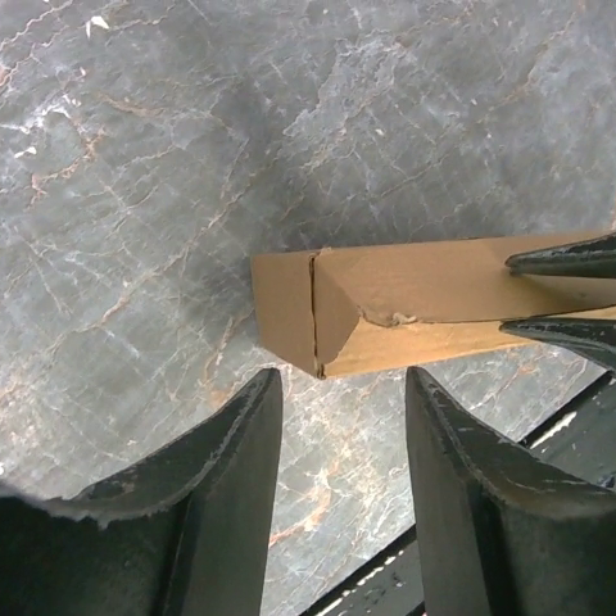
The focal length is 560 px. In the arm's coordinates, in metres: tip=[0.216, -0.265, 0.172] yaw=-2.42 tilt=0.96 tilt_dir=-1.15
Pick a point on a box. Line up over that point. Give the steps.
Box: at (368, 308)
Going straight down, the gripper lands at: (227, 348)
Gap right in the picture ≈ 0.029 m
Gap up in the picture ≈ 0.019 m
Picture right, in the arm's axes = (cos(yaw), sin(yaw)) = (cos(-2.42), sin(-2.42)) = (-0.751, -0.661)
Picture up, in the arm's axes = (-sin(yaw), cos(yaw)) = (0.661, -0.751)
Move = gap right × picture right + gap up × picture up = 0.029 × (-0.751, -0.661) + 0.019 × (0.661, -0.751) = (-0.009, -0.033) m
Goal = tip + move = (0.216, -0.265) + (-0.009, -0.033) = (0.207, -0.298) m
Length of the move = √((-0.009)² + (-0.033)²) = 0.034 m
Already lined up (within 0.02 m)? 0.034 ≥ 0.02, so no
